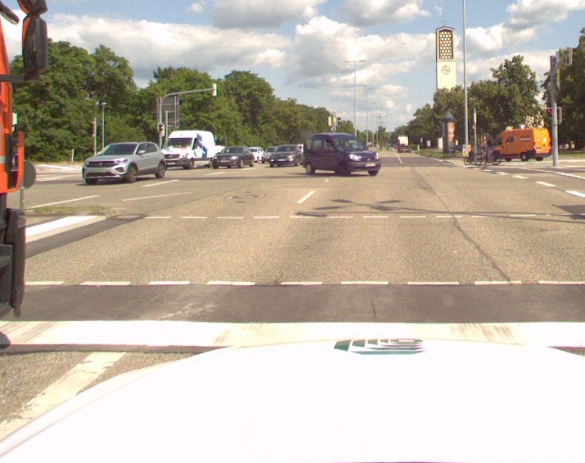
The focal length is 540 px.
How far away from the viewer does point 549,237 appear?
7.69 m

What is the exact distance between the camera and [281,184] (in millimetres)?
18089

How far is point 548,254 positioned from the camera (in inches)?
255

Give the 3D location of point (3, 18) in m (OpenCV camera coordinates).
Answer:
(-1.98, -1.46, 3.86)

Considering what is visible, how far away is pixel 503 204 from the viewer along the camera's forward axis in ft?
37.5

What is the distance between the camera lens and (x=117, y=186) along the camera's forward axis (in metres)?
20.5

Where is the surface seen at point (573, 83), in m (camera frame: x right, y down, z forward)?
(32.84, -16.68, 57.77)

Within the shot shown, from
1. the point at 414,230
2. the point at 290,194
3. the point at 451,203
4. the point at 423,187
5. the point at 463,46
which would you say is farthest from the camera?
the point at 463,46

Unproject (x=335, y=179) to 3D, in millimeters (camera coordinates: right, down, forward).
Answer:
(1594, -1826, 19393)

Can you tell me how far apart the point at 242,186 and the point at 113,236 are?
9224mm

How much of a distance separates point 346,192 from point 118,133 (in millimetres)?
47820

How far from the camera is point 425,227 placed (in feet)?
29.8

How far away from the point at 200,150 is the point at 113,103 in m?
38.4

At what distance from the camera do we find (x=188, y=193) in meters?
15.8

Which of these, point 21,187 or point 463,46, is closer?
point 21,187

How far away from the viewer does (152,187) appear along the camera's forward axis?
19.2 metres

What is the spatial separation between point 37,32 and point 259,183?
14.8 metres

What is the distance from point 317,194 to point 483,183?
17.9ft

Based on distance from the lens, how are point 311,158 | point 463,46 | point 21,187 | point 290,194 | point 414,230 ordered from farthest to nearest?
1. point 463,46
2. point 311,158
3. point 290,194
4. point 414,230
5. point 21,187

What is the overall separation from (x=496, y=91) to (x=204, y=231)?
47.4 metres

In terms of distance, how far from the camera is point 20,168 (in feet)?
14.0

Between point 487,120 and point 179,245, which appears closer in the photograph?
point 179,245
